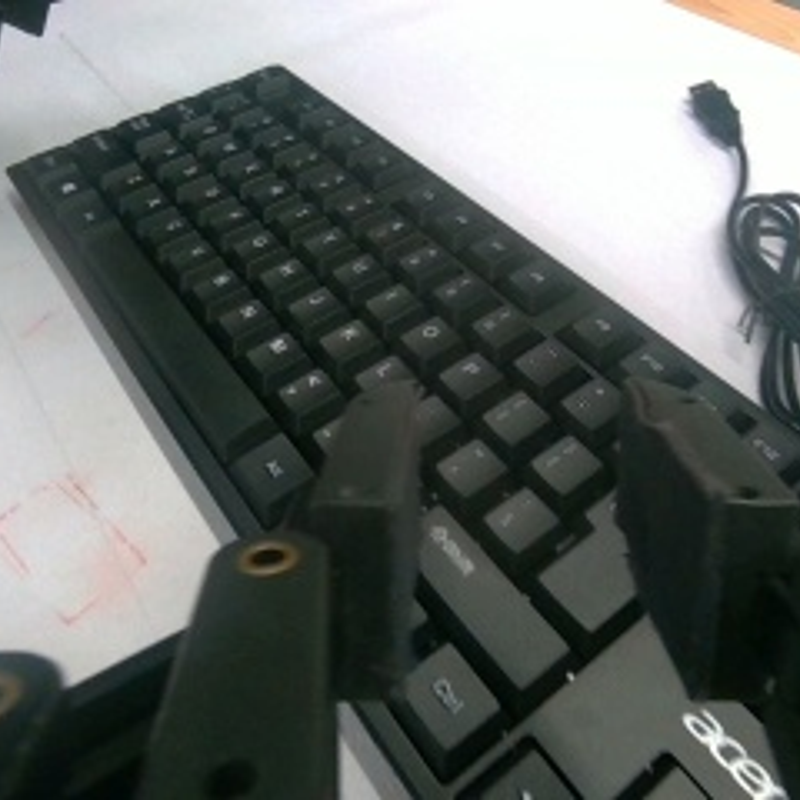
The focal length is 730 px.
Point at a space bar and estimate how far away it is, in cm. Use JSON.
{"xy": [228, 415], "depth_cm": 19.4}
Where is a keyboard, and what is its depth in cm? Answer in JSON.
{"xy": [298, 275], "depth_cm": 22.8}
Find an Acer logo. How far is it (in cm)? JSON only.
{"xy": [708, 738], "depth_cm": 14.1}
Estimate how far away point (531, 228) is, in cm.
27.6
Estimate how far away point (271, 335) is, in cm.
21.6
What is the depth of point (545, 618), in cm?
15.9
